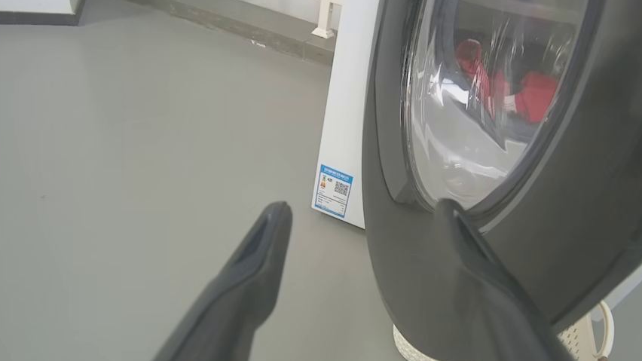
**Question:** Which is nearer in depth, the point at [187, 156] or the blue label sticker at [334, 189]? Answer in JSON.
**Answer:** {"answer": "blue label sticker at [334, 189]"}

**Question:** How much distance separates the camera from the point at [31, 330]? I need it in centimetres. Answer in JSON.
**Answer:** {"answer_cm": 54.0}

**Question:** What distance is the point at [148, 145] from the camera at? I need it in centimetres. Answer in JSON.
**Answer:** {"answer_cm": 90.6}

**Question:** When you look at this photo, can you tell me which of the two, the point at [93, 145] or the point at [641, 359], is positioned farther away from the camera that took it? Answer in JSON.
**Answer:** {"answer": "point at [93, 145]"}

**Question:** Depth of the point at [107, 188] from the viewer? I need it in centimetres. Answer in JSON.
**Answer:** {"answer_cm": 78.3}

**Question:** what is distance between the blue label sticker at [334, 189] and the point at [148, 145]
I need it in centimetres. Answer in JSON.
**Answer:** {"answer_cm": 48.0}

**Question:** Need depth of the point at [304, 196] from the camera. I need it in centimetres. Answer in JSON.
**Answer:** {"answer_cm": 82.6}

